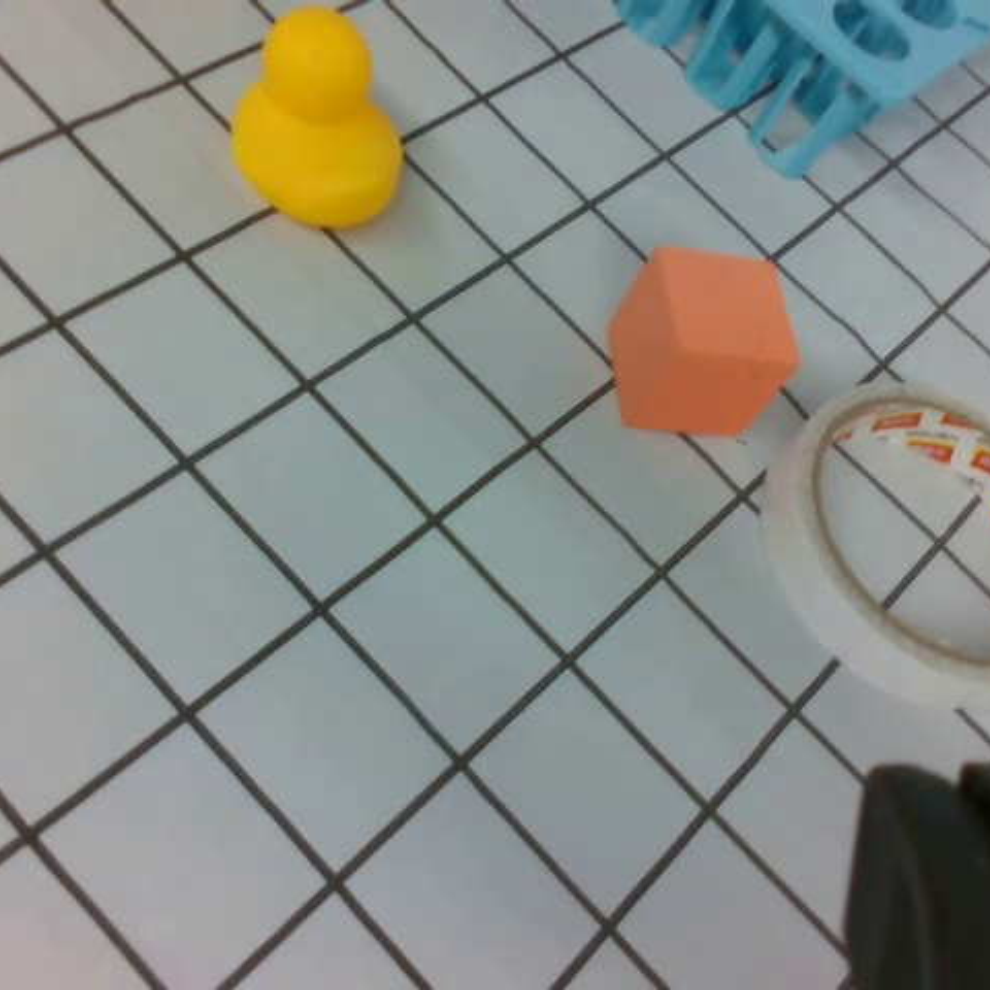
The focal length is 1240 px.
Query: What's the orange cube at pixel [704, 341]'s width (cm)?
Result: About 5.6 centimeters.
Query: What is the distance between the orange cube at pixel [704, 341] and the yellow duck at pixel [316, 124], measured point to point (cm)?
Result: They're about 11.8 centimeters apart.
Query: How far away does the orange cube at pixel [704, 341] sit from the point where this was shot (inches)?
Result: About 12.7 inches from the camera.
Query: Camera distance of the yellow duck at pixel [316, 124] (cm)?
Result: The camera is 33.4 centimeters from the yellow duck at pixel [316, 124].
